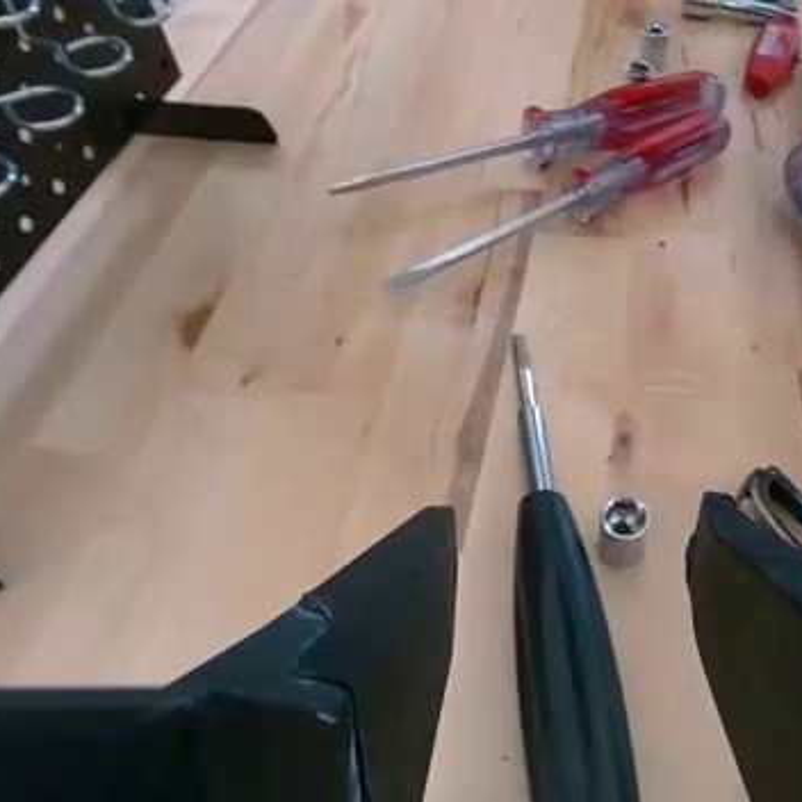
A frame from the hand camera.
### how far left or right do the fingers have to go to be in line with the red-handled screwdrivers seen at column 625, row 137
48 mm right to line up with the red-handled screwdrivers seen at column 625, row 137.

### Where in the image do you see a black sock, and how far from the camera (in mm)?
There isn't a black sock in this view.

